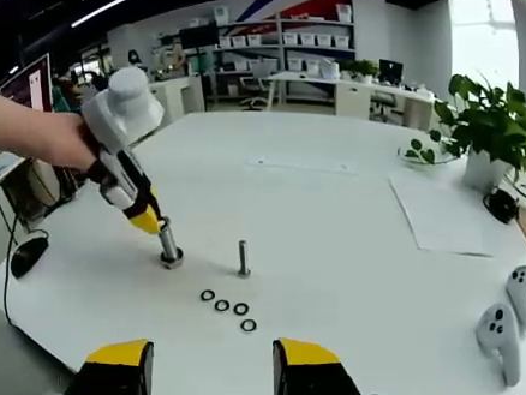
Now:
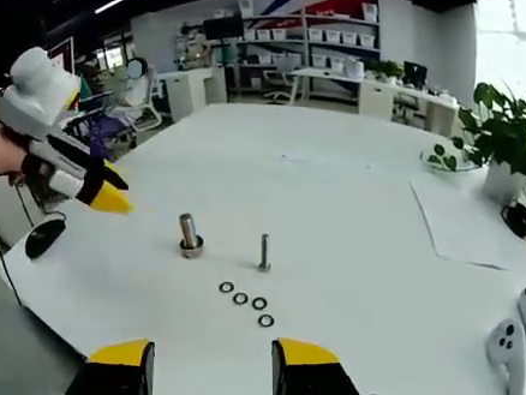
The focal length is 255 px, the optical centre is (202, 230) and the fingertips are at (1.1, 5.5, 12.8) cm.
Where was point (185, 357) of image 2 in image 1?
[175, 364]
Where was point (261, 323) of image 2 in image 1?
[243, 328]
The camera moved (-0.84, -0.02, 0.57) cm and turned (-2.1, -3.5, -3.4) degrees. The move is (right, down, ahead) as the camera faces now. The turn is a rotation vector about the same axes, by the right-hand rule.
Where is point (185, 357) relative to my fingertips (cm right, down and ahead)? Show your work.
Same point in image 1: (175, 364)
Lens distortion: too large to triangulate
Depth by eye ≈ 25.9 cm
Right of the camera ≈ -1.9 cm
Down from the camera ≈ 14.1 cm
Offset = (right, down, depth) - fingertips = (-1.9, 14.1, 25.9) - (1.1, 5.5, 12.8) = (-3.0, 8.6, 13.1) cm
Between the fingers? no
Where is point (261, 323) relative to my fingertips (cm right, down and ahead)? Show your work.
Same point in image 1: (243, 328)
Lens distortion: small
Corrected for the turn = (243, 328) rotated by (2.1, 3.5, 3.4) degrees = (253, 321)
Disparity in x = 253 - 261 = -8 px, too small to triangulate
Depth by eye ≈ 27.6 cm
Right of the camera ≈ 6.8 cm
Down from the camera ≈ 10.8 cm
Offset = (right, down, depth) - fingertips = (6.8, 10.8, 27.6) - (1.1, 5.5, 12.8) = (5.7, 5.3, 14.8) cm
Between the fingers? no
